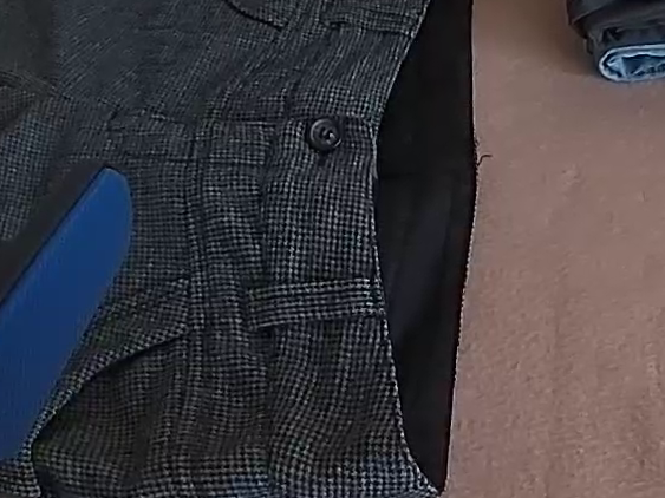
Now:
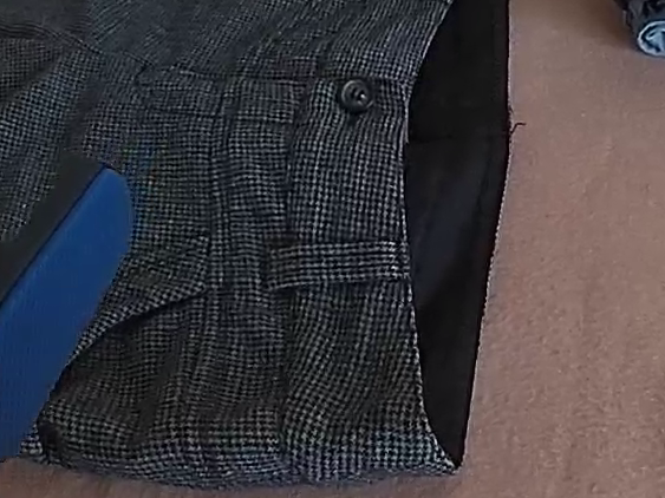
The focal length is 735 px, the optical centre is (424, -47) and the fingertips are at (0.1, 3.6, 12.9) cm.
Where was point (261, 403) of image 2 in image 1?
[248, 440]
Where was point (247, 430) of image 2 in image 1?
[236, 466]
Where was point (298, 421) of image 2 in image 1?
[284, 456]
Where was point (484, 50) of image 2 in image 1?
[447, 84]
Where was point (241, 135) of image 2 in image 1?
[214, 177]
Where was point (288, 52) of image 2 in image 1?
[256, 93]
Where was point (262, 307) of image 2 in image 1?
[244, 346]
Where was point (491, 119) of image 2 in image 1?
[455, 154]
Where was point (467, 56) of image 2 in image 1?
[430, 90]
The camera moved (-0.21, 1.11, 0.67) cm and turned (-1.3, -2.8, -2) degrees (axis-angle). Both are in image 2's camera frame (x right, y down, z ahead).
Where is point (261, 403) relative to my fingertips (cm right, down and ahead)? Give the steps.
Same point in image 1: (248, 440)
Lens distortion: too large to triangulate
Estimated depth ≈ 20.0 cm
Right of the camera ≈ -5.3 cm
Down from the camera ≈ 14.5 cm
From the fingertips = (right, down, depth) - fingertips = (-5.3, 14.5, 20.0) - (0.1, 3.6, 12.9) = (-5.4, 10.9, 7.1) cm
Between the fingers? no
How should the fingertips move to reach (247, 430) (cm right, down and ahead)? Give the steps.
Same point in image 1: (236, 466)
Lens distortion: too large to triangulate
Estimated depth ≈ 18.8 cm
Right of the camera ≈ -5.5 cm
Down from the camera ≈ 14.8 cm
From the fingertips = (right, down, depth) - fingertips = (-5.5, 14.8, 18.8) - (0.1, 3.6, 12.9) = (-5.6, 11.2, 5.9) cm
Between the fingers? no
